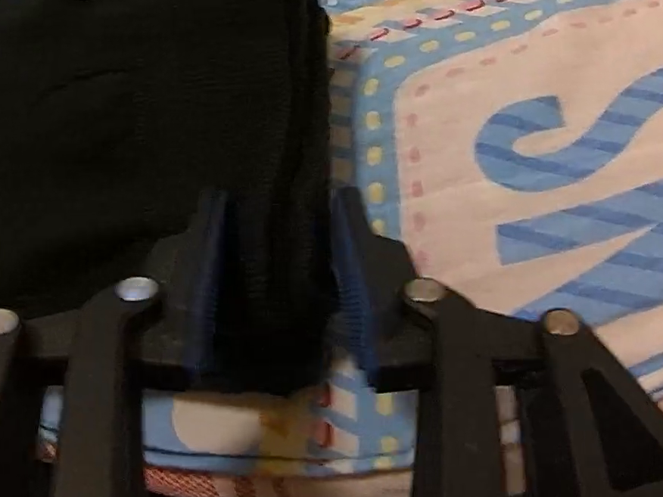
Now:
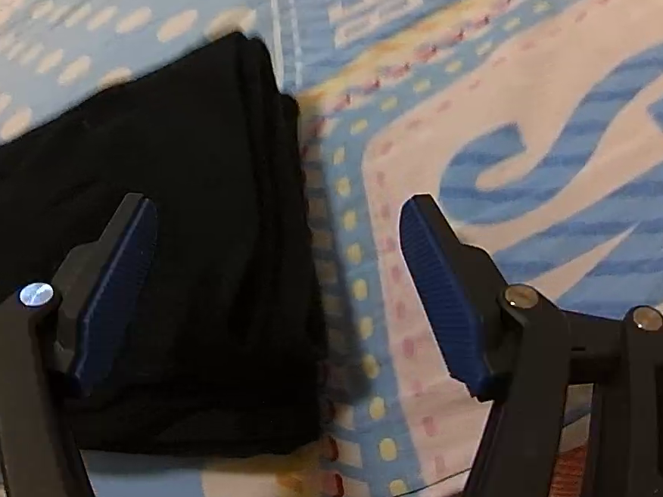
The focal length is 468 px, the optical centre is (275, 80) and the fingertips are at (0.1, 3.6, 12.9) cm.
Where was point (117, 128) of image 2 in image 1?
[125, 15]
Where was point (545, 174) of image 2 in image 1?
[580, 153]
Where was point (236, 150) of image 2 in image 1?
[278, 55]
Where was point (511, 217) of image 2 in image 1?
[542, 188]
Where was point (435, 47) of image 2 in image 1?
[483, 1]
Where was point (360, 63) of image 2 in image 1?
out of view
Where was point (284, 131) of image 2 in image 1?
[320, 44]
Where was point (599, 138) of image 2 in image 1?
[634, 132]
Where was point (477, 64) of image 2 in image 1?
[525, 29]
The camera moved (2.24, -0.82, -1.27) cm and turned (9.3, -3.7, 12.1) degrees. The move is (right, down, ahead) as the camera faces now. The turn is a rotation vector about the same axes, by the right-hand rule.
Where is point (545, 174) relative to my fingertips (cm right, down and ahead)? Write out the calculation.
In image 1: (580, 153)
Lens distortion: too large to triangulate
Estimated depth ≈ 11.8 cm
Right of the camera ≈ 7.9 cm
Down from the camera ≈ 2.7 cm
From the fingertips = (right, down, depth) − fingertips = (7.9, 2.7, 11.8) − (0.1, 3.6, 12.9) = (7.8, -0.9, -1.1) cm
Between the fingers? no
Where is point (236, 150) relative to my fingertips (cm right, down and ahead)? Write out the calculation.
In image 1: (278, 55)
Lens distortion: small
Corrected for the turn = (278, 55) rotated by (-9.3, 3.7, -12.1) degrees = (311, 127)
Disparity in x = 311 − 236 = 75 px
Pixels from centre = 311 − 275 = 36 px
Depth = (focal length × move right − pixels from centre × move ahead) / disparity = (468 × 2.24 − 36 × (-1.27)) / 75 = (1048.32 − (-45.72)) / 75 = 1094.04 / 75 = 14.6 cm
Right of the camera = (x − centre x) × depth / focal length = (236 − 275) × 14.6 / 468 = -1.2 cm
Down from the camera = (y − centre y) × depth / focal length = (150 − 80) × 14.6 / 468 = 2.2 cm
From the fingertips = (right, down, depth) − fingertips = (-1.2, 2.2, 14.6) − (0.1, 3.6, 12.9) = (-1.3, -1.4, 1.7) cm
Between the fingers? no
